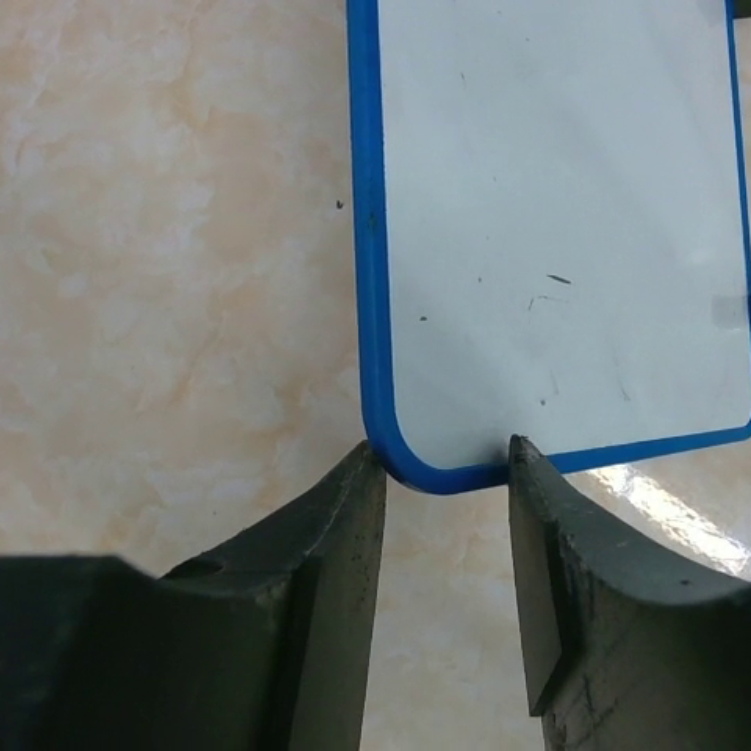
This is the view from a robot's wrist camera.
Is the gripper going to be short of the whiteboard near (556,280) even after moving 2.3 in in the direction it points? No
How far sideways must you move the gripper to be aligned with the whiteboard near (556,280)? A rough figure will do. About 1 in to the right.
